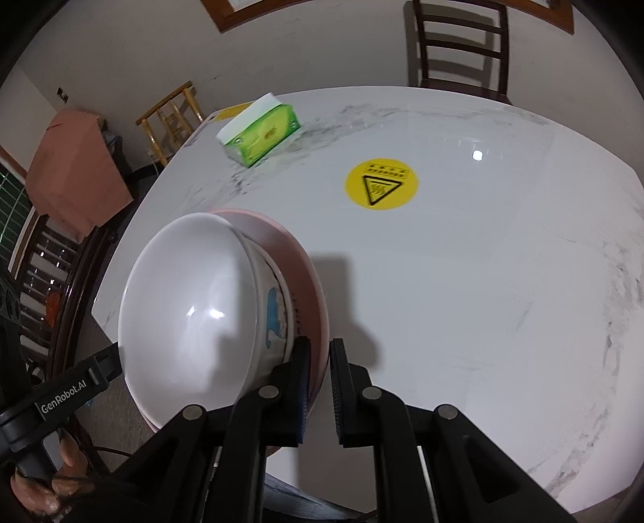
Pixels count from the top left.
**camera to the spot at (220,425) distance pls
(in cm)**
Depth: 6 cm.

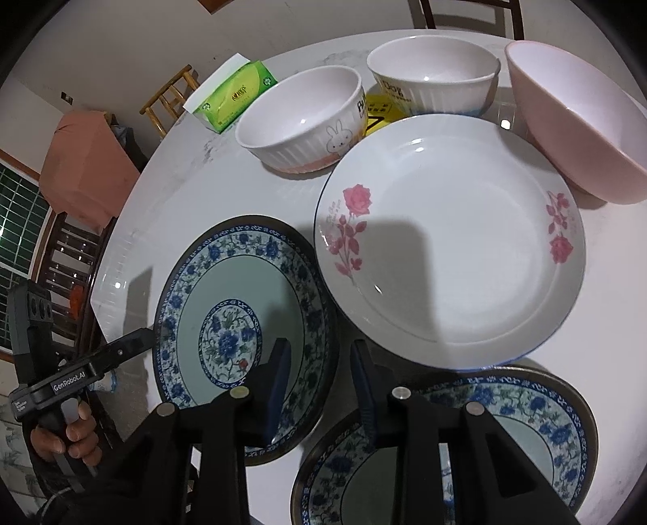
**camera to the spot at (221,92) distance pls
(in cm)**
Depth: 28 cm.

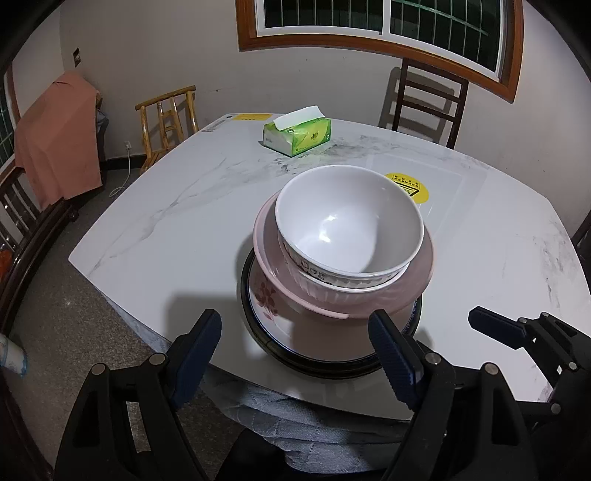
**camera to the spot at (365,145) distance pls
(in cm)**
Depth: 49 cm.

